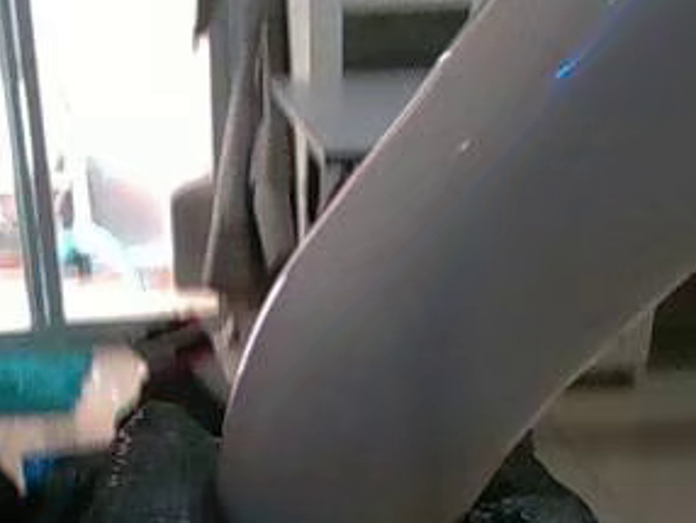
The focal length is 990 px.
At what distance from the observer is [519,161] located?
66 millimetres

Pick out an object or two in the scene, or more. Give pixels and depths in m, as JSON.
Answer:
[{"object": "pale handle", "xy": [522, 244], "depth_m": 0.066}]

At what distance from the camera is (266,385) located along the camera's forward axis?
0.07m

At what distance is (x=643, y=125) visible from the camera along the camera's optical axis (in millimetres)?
65

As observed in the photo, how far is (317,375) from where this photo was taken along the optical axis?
0.07 meters

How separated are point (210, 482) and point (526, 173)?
3.4 centimetres

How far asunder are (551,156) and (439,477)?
0.075ft

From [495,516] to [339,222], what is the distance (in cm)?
2.4

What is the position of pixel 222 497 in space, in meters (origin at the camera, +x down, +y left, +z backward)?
(0.018, 0.010, -0.075)

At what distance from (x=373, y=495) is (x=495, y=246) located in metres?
0.02

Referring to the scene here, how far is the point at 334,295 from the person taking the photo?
0.232ft

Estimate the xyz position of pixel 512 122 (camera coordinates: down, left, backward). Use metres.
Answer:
(-0.009, -0.010, -0.066)

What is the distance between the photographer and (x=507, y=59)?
67 millimetres

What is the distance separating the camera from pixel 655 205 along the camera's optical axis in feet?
0.22

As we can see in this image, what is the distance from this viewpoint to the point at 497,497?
0.07m
